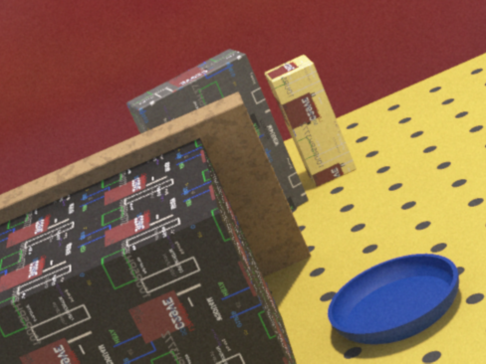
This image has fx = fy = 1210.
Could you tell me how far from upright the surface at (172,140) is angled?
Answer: 25°
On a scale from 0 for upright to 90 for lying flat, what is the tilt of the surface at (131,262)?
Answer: 0°
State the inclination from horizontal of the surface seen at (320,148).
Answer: 90°
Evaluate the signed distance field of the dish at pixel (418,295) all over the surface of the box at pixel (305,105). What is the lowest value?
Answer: 6.2 in
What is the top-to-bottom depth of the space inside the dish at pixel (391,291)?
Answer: 0.4 in
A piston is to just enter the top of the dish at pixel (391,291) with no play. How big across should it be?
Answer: 2.5 in
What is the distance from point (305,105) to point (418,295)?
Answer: 7.7 in
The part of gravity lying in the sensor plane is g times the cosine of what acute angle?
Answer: 21°
